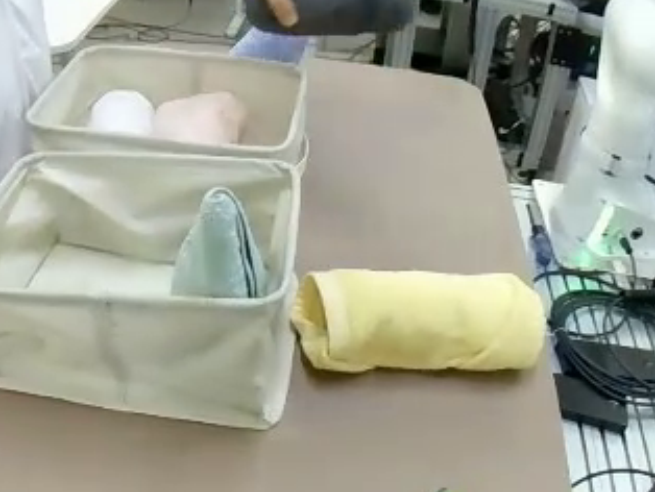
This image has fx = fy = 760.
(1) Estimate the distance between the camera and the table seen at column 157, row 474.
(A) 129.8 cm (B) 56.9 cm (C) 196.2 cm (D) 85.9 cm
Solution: (B)
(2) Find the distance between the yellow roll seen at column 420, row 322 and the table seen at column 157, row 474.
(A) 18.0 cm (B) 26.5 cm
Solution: (B)
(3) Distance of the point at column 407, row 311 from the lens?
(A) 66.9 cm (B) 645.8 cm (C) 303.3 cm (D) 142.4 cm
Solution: (A)
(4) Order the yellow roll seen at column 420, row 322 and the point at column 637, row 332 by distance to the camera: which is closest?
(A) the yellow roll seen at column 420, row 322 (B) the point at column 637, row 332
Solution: (A)
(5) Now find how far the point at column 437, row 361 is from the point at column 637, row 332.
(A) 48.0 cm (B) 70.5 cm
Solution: (A)
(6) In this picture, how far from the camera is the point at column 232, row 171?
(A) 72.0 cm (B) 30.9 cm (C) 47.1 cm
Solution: (A)
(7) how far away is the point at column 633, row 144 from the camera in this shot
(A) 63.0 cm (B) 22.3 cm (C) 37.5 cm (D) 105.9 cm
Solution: (D)
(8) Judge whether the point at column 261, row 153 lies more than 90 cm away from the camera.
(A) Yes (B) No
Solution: (B)
